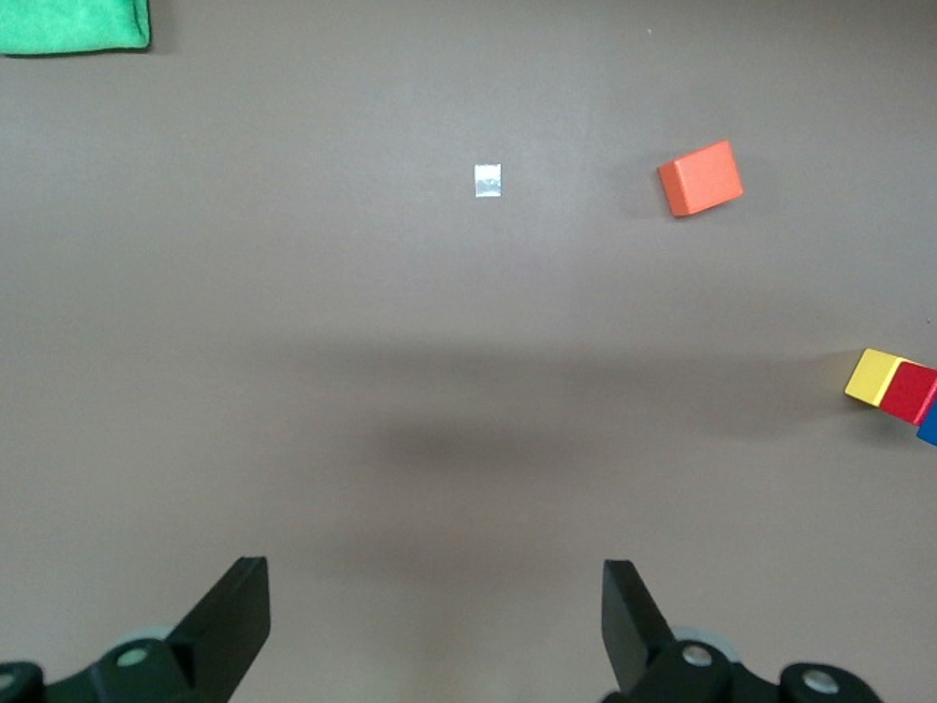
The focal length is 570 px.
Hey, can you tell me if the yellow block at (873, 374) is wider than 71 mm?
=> No
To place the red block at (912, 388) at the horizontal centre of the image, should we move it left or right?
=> Left
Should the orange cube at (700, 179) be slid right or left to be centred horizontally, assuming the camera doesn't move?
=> Left
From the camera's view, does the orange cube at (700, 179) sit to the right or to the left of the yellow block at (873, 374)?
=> Left
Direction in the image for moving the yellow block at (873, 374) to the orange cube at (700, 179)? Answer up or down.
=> Up
